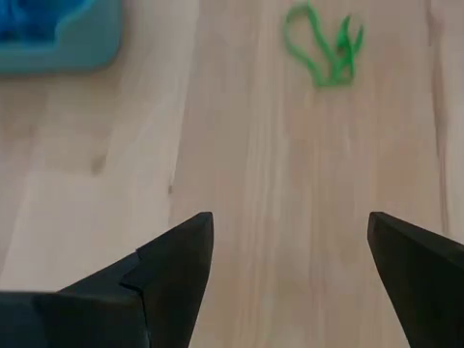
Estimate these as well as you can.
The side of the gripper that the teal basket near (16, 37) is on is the left.
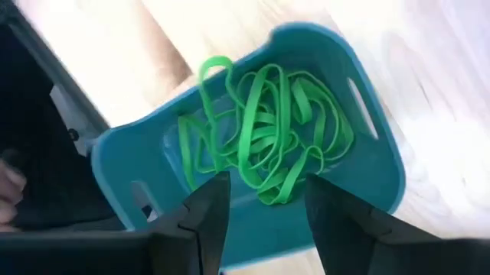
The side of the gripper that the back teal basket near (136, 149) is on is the left.
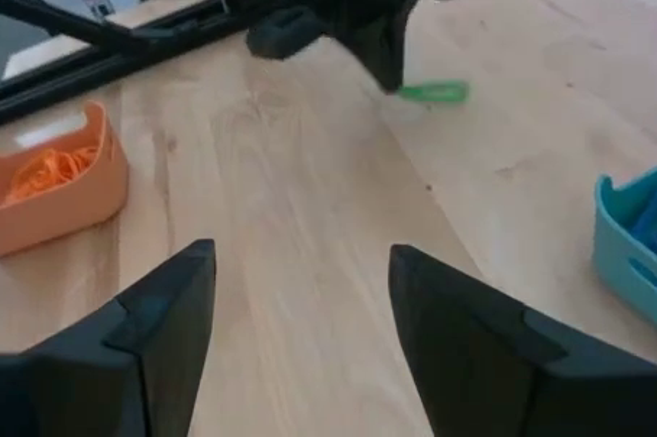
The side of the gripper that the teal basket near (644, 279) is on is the right.
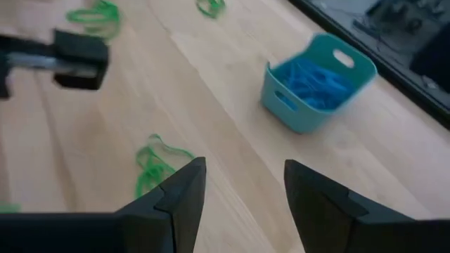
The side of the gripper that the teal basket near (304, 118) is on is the right.
